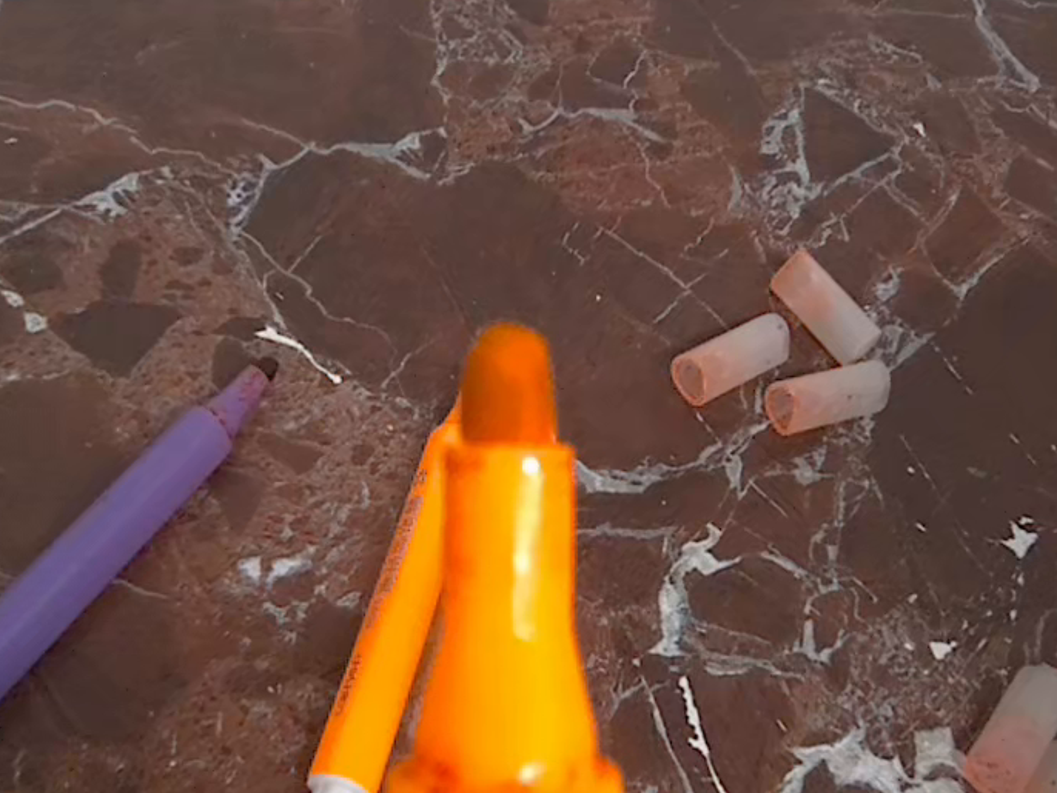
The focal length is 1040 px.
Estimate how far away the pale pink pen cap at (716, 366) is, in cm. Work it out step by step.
Physical size ≈ 4.0 cm
Edges: (677, 387), (788, 329)
Size in the image = √((788 − 677)² + (387 − 329)²) = 125 px
Depth = focal length × physical size ÷ size in the image = 1040 × 4.0 ÷ 125 = 33.3 cm
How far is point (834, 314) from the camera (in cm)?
32.9
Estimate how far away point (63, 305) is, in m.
0.283
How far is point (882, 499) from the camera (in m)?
0.311
